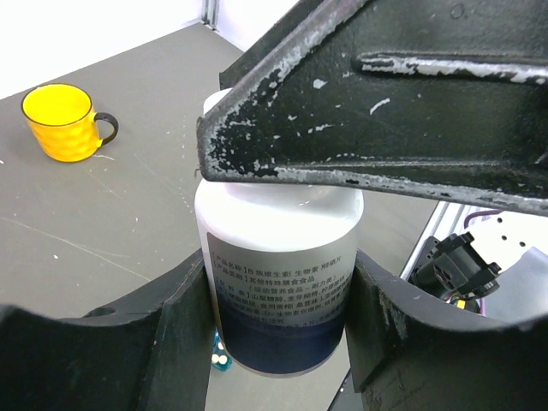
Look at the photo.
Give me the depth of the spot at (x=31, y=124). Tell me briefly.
The spot at (x=31, y=124) sits 46.2 centimeters from the camera.
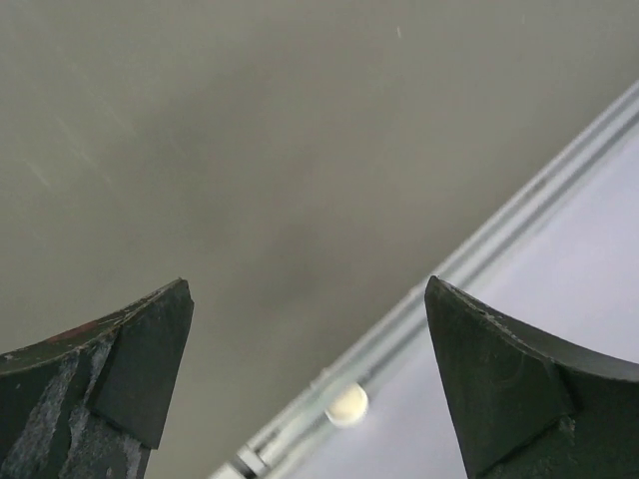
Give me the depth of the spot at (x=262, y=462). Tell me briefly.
The spot at (x=262, y=462) sits 30.4 centimeters from the camera.
